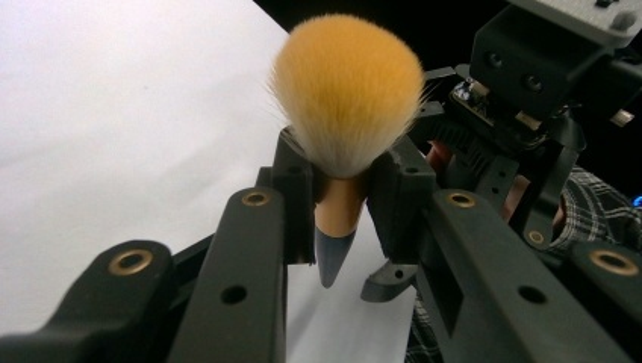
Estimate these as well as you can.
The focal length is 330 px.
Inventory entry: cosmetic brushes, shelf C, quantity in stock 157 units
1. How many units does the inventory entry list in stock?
157 units
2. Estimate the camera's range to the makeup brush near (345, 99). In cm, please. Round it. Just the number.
8
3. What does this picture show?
A black gripper holds a makeup brush upright over a white surface, with another black mechanical gripper nearby.
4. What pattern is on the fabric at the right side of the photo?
A plaid pattern
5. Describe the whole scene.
A black two-jawed gripper is holding a fluffy brush with its bristles pointing up, above a plain white surface. On the right there is another black mechanical device, with some plaid fabric behind it. The background at the top right is dark.
